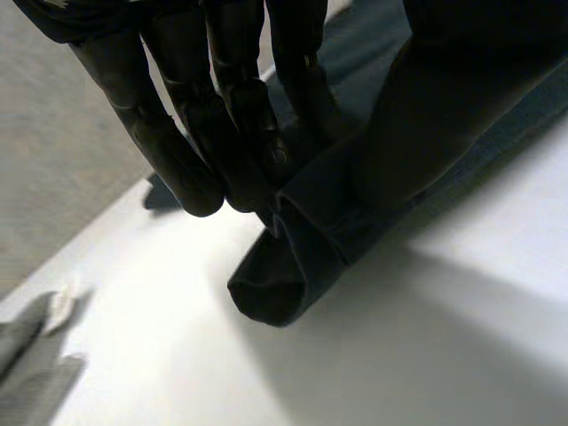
Q1. I'm trying to tell which is farther from the camera, point (65, 216) or point (82, 329). Answer in a sentence.
A1. That would be point (65, 216).

Q2. Distance of point (36, 166) from the lens in cm? Answer in a sentence.
A2. That's 52.8cm.

Q3. Where along the depth axis is point (57, 103), counting from the camera in cm? Answer in a sentence.
A3. I'd say 52.0cm.

Q4. Distance between point (57, 103) and point (89, 122) please
Report lengths in cm. Tell me briefly.
A4. Somewhere around 4.8cm.

Q5. Need depth of point (114, 144) from the camera. Report lengths in cm. Tell me briefly.
A5. 57.1cm.

Q6. How much is the distance from point (36, 166) to point (114, 144) in cm? Tell me briefly.
A6. 11.6cm

Q7. Distance of point (89, 122) from camera < 30cm?
A7. Nope

